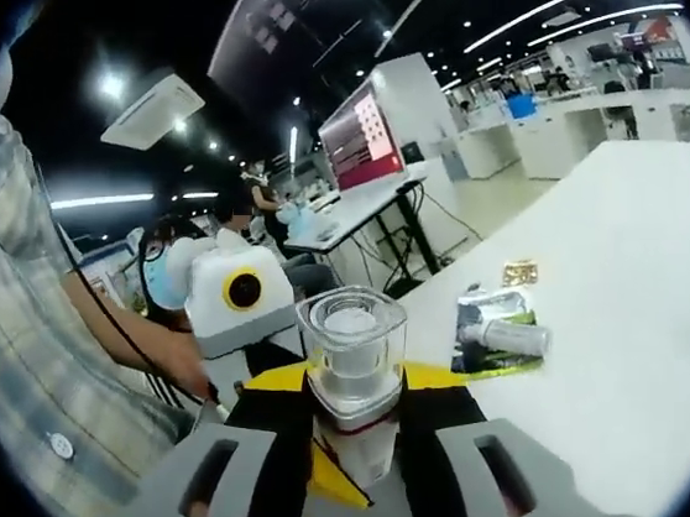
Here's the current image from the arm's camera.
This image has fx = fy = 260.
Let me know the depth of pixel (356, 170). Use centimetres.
68.0 cm

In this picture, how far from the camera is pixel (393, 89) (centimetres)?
394.2 cm

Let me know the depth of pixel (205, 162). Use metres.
3.944 m

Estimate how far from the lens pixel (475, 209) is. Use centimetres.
253.6 cm

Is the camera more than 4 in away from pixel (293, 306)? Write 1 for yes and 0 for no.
1

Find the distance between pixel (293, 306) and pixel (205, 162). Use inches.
189.1 in

